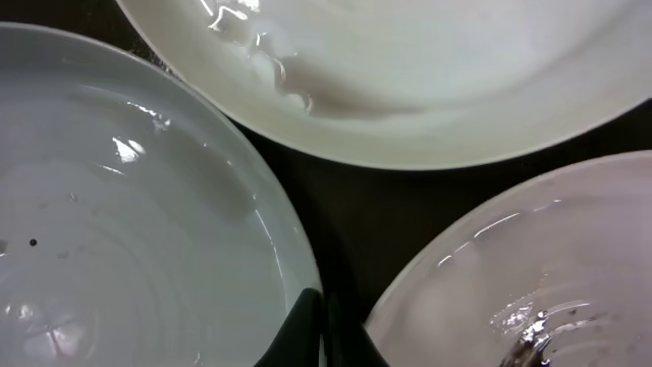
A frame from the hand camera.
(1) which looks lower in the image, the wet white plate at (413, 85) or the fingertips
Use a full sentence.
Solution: In the image, the fingertips appear lower than the wet white plate at (413, 85).
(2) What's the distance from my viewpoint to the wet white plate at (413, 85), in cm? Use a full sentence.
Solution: The distance from the camera to the wet white plate at (413, 85) is 10.3 cm.
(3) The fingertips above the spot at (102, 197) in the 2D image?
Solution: No.
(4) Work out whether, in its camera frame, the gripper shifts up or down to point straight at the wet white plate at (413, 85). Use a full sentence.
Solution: Pointing the TCP at the wet white plate at (413, 85) means moving it in the image up.
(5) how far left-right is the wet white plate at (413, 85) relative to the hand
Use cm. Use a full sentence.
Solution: The side-to-side move that centers the gripper on the wet white plate at (413, 85) is 2.8 cm to the right.
